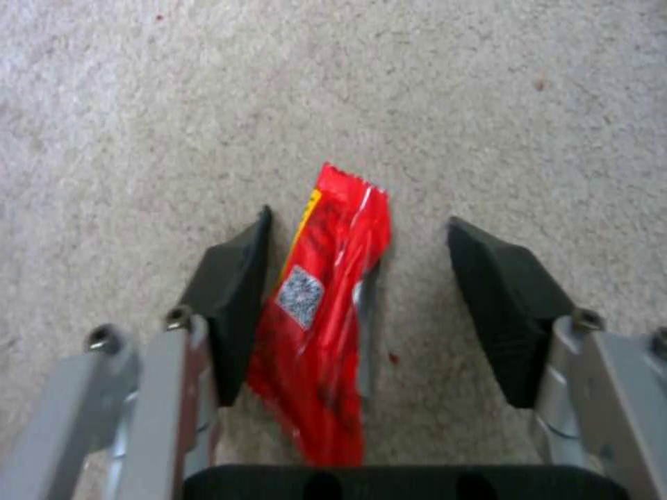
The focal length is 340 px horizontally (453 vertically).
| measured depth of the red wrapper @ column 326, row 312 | 12 centimetres |
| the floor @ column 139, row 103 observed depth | 15 centimetres |
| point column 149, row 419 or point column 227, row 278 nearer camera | Point column 149, row 419 |
